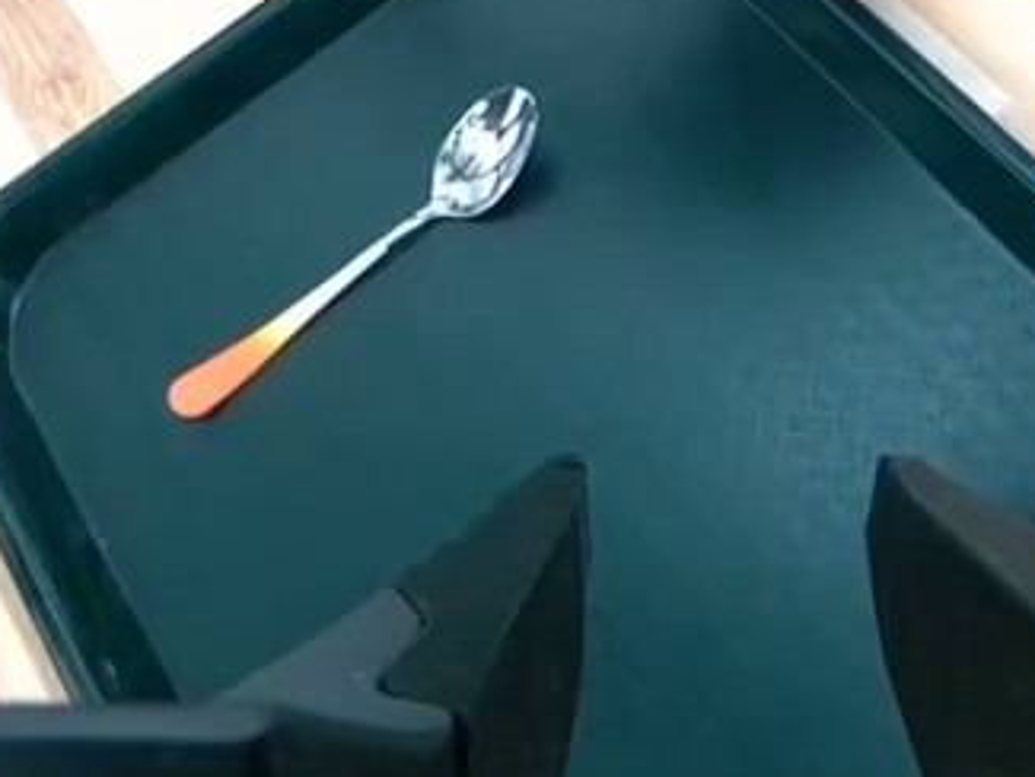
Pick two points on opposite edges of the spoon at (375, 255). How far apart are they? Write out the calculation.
True size ≈ 16.8 cm
Edge pixels: (201, 416), (536, 107)
Apparent size = sqrt((536 - 201)^2 + (416 - 107)^2) = 456 px
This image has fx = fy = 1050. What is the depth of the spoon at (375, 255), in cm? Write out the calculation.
Depth = focal length * true size / apparent size = 1050 * 16.8 / 456 = 38.7 cm
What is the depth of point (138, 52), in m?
0.447
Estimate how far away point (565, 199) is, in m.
0.389
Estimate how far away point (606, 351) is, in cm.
36.6
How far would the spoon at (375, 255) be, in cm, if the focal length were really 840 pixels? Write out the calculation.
Depth = focal length * true size / apparent size = 840 * 16.8 / 456 = 30.9 cm
